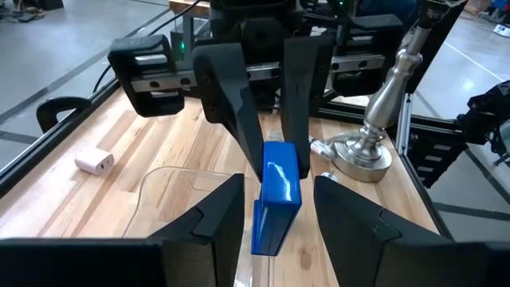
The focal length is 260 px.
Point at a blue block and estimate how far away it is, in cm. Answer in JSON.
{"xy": [276, 206], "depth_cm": 10.5}
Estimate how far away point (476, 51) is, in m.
4.24
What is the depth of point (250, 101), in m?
0.14
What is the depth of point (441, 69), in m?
3.45
